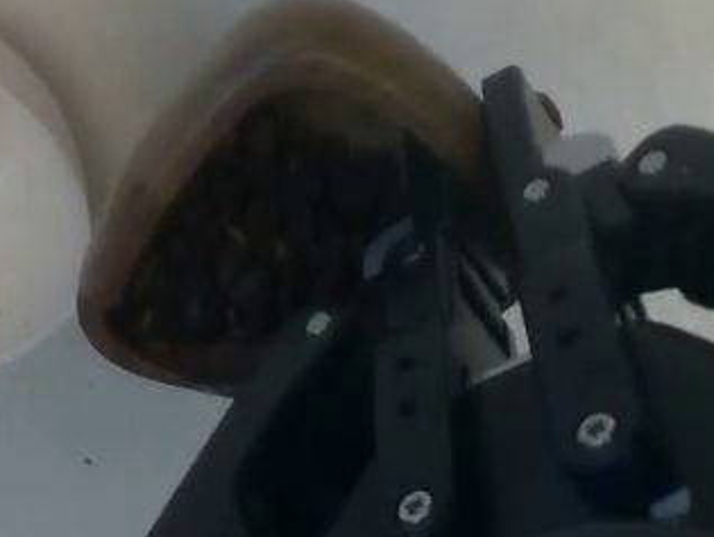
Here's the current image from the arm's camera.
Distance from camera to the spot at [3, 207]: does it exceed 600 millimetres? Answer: nope
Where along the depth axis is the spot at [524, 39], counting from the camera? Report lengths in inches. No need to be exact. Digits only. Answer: 16
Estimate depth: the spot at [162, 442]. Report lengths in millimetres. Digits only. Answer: 502
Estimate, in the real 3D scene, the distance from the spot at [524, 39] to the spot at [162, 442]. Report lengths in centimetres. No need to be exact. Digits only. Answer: 20
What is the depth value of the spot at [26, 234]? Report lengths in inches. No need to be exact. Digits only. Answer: 16
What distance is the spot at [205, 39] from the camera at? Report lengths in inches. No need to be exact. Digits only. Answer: 16
